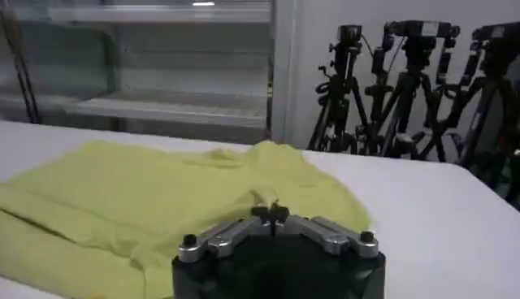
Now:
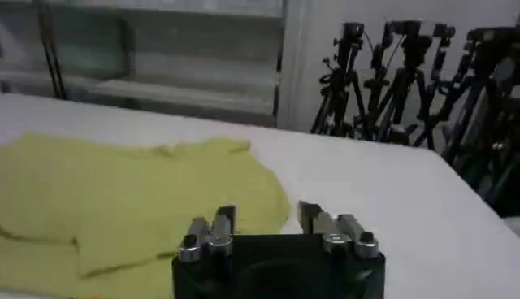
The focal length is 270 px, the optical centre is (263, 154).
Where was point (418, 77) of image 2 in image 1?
[424, 81]
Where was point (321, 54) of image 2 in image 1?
[316, 61]
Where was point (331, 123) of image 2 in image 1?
[332, 135]
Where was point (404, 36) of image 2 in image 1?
[405, 37]
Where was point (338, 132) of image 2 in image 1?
[340, 144]
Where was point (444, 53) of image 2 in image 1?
[448, 54]
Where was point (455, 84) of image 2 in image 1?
[462, 87]
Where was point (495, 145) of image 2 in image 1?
[517, 152]
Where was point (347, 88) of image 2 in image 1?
[347, 97]
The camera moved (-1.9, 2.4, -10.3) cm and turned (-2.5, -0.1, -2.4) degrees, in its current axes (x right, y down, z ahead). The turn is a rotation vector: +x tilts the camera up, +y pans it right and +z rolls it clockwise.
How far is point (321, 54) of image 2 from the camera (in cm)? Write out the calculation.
Match in image 1: (316, 61)
Lens distortion: small
With the camera's turn undone = (316, 61) rotated by (2.5, 0.1, 2.4) degrees = (322, 50)
Parallax in y = 50 - 54 = -4 px, too small to triangulate
Depth ≈ 145.3 cm
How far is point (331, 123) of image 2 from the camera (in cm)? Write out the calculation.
Match in image 1: (332, 135)
Lens distortion: small
With the camera's turn undone = (332, 135) rotated by (2.5, 0.1, 2.4) degrees = (334, 126)
Parallax in x = 334 - 331 = 3 px, too small to triangulate
Depth ≈ 113.3 cm
